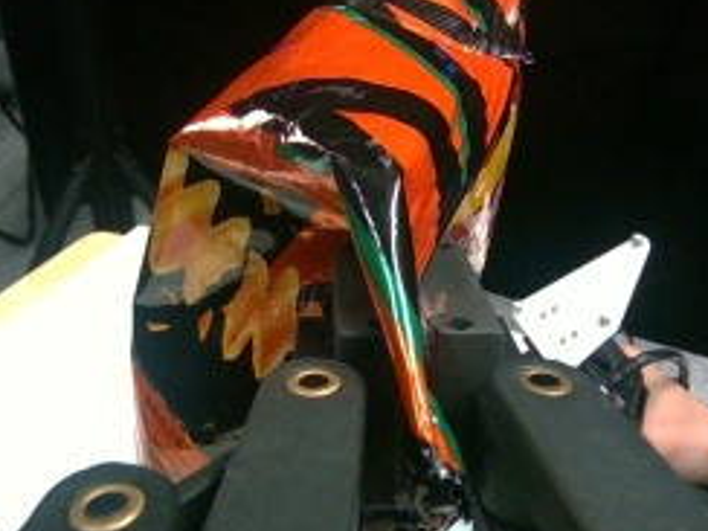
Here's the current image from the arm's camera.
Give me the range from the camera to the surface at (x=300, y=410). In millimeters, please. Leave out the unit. 70
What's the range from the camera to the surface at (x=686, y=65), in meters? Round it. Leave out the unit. 1.06
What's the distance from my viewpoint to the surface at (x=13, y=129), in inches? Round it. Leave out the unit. 90
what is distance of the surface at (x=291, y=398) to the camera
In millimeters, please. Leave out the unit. 72
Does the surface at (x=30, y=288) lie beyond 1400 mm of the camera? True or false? false
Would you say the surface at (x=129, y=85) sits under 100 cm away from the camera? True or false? false
